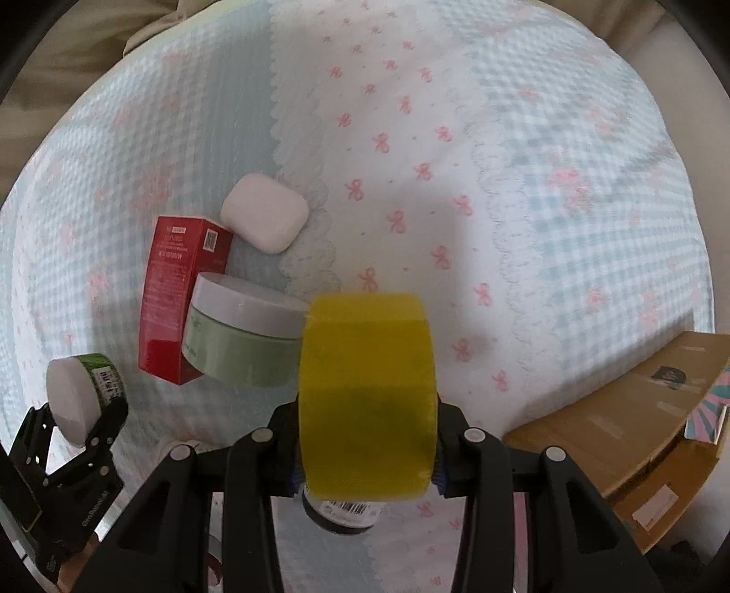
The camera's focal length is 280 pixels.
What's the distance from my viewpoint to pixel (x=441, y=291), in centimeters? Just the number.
17.0
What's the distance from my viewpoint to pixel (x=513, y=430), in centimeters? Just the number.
17.2
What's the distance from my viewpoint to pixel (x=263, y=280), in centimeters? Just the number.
17.4
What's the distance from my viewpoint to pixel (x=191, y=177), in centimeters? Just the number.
17.2
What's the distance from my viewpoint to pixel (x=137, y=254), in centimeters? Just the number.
17.4
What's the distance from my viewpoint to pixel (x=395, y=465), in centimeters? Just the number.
7.8
